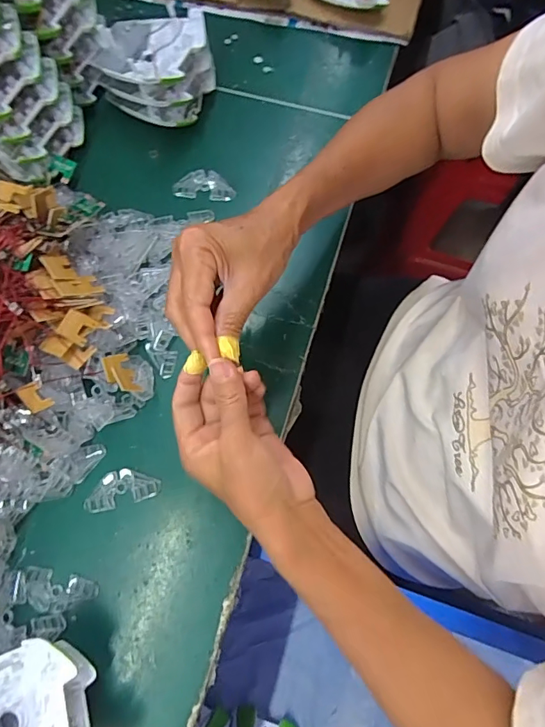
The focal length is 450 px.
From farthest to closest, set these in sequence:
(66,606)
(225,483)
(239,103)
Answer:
1. (239,103)
2. (66,606)
3. (225,483)

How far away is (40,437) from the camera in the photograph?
384 millimetres

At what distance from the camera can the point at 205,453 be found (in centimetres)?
30.4

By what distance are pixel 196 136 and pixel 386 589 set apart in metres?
0.47

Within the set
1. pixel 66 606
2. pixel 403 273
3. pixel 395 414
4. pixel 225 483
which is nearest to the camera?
pixel 225 483

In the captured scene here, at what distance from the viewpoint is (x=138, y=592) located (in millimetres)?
369

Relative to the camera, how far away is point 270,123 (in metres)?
0.51

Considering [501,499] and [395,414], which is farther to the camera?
[395,414]

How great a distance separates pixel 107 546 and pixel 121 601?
0.149ft

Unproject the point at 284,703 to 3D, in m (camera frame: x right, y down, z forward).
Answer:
(0.018, 0.509, 0.668)

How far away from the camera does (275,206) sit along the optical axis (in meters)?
0.32

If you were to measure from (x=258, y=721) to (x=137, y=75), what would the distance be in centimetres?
83.8

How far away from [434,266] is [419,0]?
589 millimetres

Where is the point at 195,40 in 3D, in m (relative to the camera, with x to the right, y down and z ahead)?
(-0.078, -0.328, 0.459)

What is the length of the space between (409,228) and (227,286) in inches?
33.16

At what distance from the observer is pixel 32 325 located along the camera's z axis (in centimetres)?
36.9

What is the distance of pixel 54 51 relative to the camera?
456 mm

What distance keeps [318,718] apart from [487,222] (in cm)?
117.4

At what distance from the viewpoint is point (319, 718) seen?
66.0 cm

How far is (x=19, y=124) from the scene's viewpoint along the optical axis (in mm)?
431

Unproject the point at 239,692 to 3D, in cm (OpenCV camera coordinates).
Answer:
(-5.0, 48.6, 65.6)

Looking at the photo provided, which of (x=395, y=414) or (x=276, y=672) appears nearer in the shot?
(x=395, y=414)

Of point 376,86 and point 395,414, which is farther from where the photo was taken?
point 376,86
